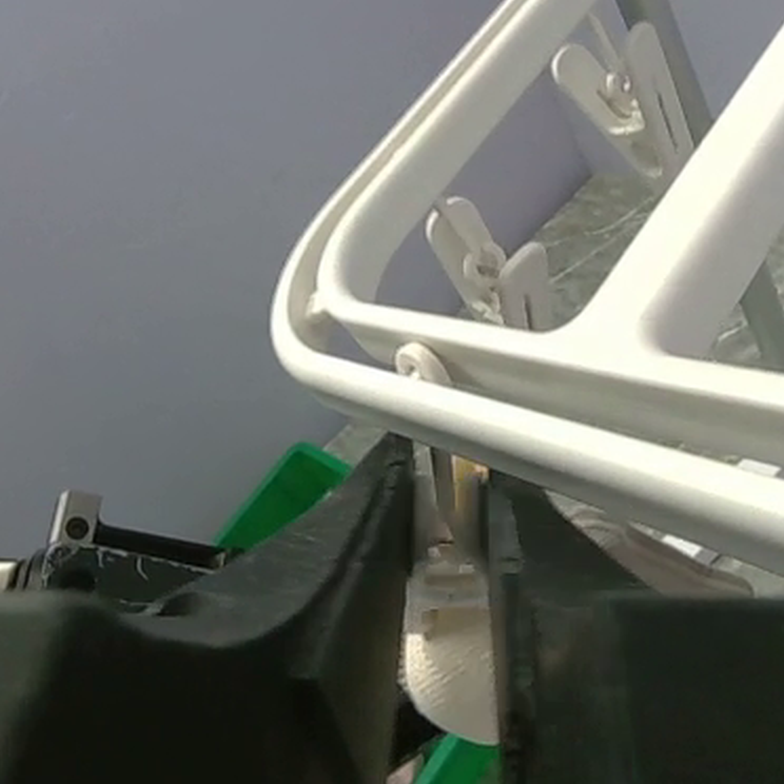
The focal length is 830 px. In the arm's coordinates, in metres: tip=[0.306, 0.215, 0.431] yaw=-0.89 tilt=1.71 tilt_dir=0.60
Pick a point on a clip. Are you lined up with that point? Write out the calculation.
Clip: at (464, 532)
Where the gripper would land, going straight down: (449, 452)
Gap right in the image ≈ 0.005 m
Gap up in the image ≈ -0.022 m
Image right, in the arm's axes = (cos(yaw), sin(yaw)) = (cos(-0.89), sin(-0.89)) = (0.629, -0.777)
Image up, in the arm's axes = (-sin(yaw), cos(yaw)) = (0.777, 0.629)
Move = gap right · image right + gap up · image up = 0.005 · (0.629, -0.777) + (-0.022) · (0.777, 0.629) = (-0.014, -0.018) m
Goal = tip + move = (0.306, 0.215) + (-0.014, -0.018) = (0.292, 0.197) m
Length of the move = √((-0.014)² + (-0.018)²) = 0.023 m
Lined up (within 0.02 m)? 0.023 ≥ 0.02, so no
